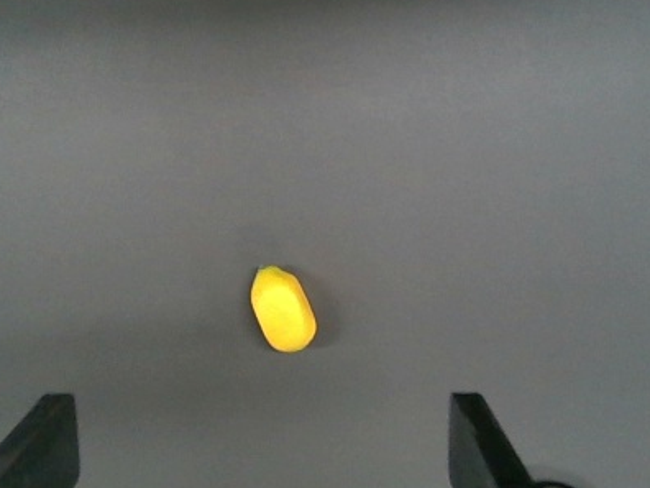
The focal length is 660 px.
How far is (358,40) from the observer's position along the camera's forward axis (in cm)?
55.6

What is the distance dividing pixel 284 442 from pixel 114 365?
0.175m

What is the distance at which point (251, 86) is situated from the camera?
566 mm

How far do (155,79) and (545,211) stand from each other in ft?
1.197

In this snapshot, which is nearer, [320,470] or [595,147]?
[595,147]

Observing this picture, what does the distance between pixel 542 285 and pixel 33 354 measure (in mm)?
473

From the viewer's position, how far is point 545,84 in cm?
55.9

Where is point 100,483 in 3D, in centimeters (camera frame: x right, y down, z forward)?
(-21.5, 22.9, 64.5)

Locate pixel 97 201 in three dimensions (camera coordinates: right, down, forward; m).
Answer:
(-0.209, -0.039, 0.590)

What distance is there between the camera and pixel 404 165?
575 mm

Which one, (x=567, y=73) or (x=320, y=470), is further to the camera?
(x=320, y=470)

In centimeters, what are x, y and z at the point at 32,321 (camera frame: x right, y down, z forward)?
(-27.6, 7.2, 61.4)

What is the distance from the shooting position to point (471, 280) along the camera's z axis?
0.592 m

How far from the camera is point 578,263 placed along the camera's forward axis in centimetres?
58.7

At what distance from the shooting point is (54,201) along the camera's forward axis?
1.940 ft

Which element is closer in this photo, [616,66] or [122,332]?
[616,66]

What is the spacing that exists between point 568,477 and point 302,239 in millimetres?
330

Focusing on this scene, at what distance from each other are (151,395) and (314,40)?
1.180ft

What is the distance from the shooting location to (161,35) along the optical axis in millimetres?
561

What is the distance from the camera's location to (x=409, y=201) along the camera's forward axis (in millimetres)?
581

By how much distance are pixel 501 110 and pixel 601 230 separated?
13.7 centimetres
